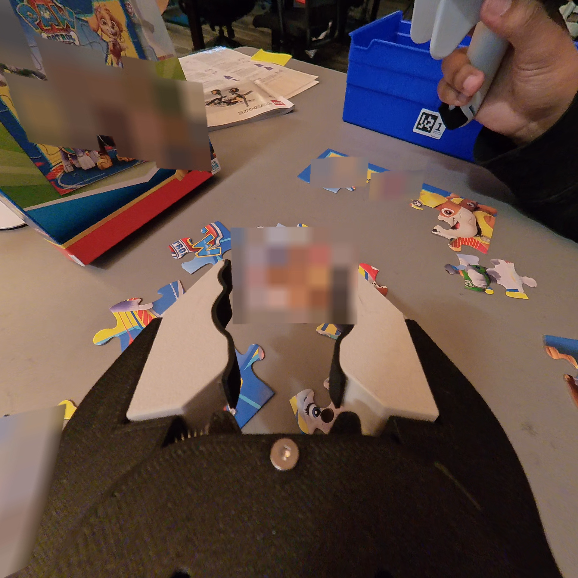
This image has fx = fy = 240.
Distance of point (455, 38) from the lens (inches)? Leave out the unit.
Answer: 7.3
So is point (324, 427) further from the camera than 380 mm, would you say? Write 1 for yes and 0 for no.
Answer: 0
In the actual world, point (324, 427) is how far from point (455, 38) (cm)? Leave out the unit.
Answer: 30.1
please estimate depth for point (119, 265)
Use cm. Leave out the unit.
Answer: 22.3
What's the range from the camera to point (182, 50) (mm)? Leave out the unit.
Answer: 2474
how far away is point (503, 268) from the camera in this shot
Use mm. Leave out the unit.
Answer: 244
